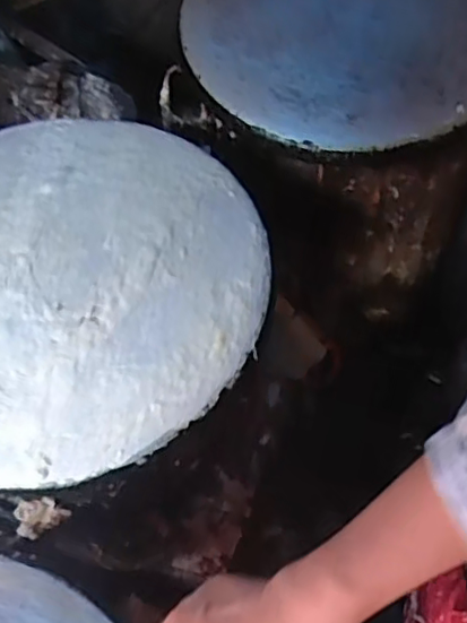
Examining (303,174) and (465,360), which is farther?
(465,360)

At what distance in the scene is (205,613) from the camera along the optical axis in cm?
41.2

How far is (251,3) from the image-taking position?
76.7cm

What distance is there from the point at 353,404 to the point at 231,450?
41.5 cm

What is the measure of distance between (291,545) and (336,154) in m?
0.910

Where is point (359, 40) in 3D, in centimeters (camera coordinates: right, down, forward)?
(13.7, -28.7, 73.1)

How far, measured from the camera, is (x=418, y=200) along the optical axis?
799 millimetres

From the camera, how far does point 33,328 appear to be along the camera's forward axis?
23.63 inches

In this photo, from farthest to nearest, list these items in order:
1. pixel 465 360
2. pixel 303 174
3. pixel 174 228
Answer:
pixel 465 360 → pixel 303 174 → pixel 174 228

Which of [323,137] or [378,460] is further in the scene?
[378,460]

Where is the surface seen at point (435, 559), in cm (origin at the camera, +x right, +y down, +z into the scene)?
(11.8, 14.4, 37.7)

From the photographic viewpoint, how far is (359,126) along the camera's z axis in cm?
69.2

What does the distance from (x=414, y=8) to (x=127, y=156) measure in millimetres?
352

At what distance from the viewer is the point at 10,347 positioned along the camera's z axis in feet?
1.950

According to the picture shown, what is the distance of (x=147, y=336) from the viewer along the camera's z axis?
59.4 centimetres

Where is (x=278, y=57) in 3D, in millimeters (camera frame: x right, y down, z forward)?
(51, -268, 736)

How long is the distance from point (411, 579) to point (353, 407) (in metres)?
0.769

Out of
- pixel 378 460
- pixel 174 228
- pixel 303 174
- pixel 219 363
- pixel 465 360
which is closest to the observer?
pixel 219 363

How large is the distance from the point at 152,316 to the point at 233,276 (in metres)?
0.080

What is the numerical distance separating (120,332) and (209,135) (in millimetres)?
315

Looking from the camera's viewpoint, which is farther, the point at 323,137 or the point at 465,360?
the point at 465,360

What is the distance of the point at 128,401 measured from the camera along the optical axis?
56.7 centimetres

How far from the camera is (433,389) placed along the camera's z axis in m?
1.102
